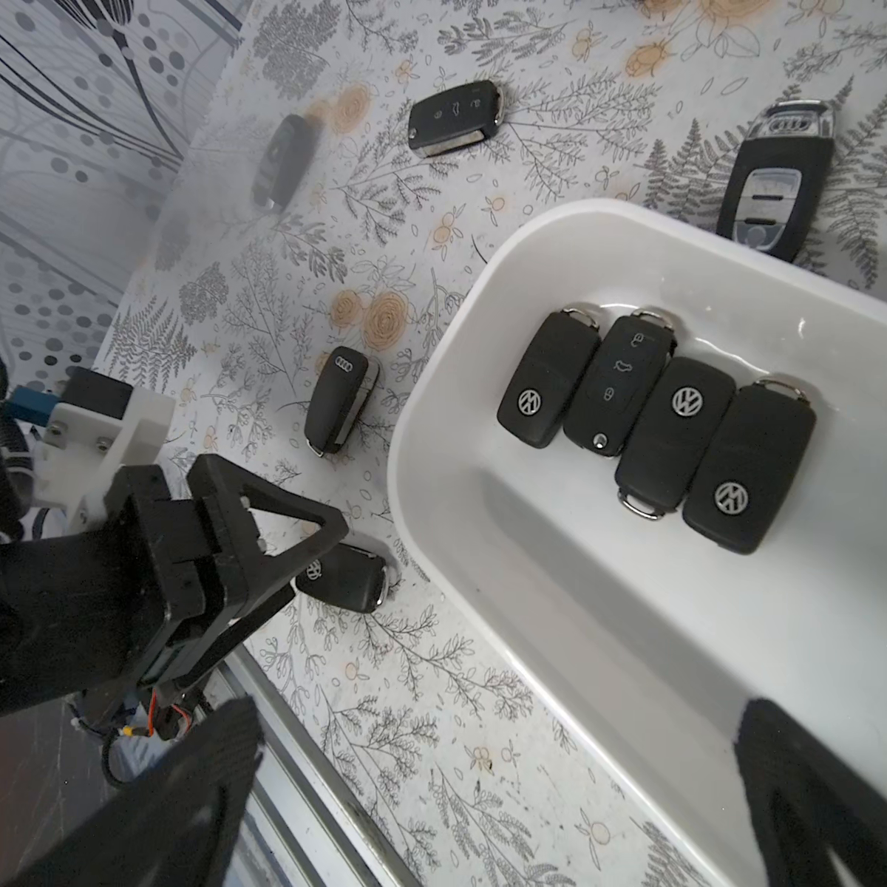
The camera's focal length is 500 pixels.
Keeping the gripper still, would the black car key seen at (x=748, y=469) need to go left to be in line with it? True or false?
true
If we drive the gripper forward 0.23 m, do the fingertips stop short of the point where they'd be even with the black car key seen at (x=748, y=469)? True or false?
false
